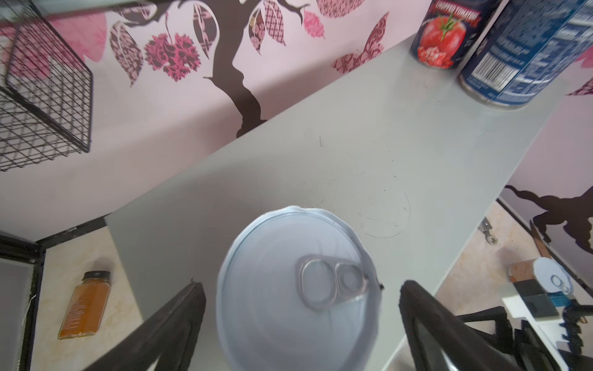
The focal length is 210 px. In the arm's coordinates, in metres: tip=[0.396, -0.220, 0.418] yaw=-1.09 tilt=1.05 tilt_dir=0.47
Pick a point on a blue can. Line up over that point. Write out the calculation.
Blue can: pixel (540, 34)
Where the gripper would land: (298, 296)
Gap right in the picture ~ 0.230 m
Gap up in the picture ~ 0.201 m
Picture right, in the arm's axes = (cos(yaw), sin(yaw)) = (cos(-1.09), sin(-1.09)) = (0.462, -0.887)
Picture up, in the arm's axes = (-sin(yaw), cos(yaw)) = (0.887, 0.462)
Move = gap right * picture right + gap up * picture up = 0.230 * (0.462, -0.887) + 0.201 * (0.887, 0.462) = (0.285, -0.111) m
Target = tip + move = (0.396, -0.220) + (0.285, -0.111) = (0.681, -0.331) m
Distance to move = sqrt(0.285**2 + (-0.111)**2) = 0.306 m
Lined up already (within 0.02 m)? 0.306 >= 0.02, so no
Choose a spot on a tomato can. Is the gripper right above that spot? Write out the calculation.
Tomato can: pixel (456, 21)
Where the gripper would land: (298, 296)
Gap right in the picture ~ 0.189 m
Gap up in the picture ~ 0.269 m
Picture right, in the arm's axes = (cos(yaw), sin(yaw)) = (cos(-1.09), sin(-1.09)) = (0.462, -0.887)
Picture up, in the arm's axes = (-sin(yaw), cos(yaw)) = (0.887, 0.462)
Move = gap right * picture right + gap up * picture up = 0.189 * (0.462, -0.887) + 0.269 * (0.887, 0.462) = (0.326, -0.043) m
Target = tip + move = (0.396, -0.220) + (0.326, -0.043) = (0.722, -0.263) m
Distance to move = sqrt(0.326**2 + (-0.043)**2) = 0.329 m
Lined up (within 0.02 m)? 0.329 >= 0.02, so no
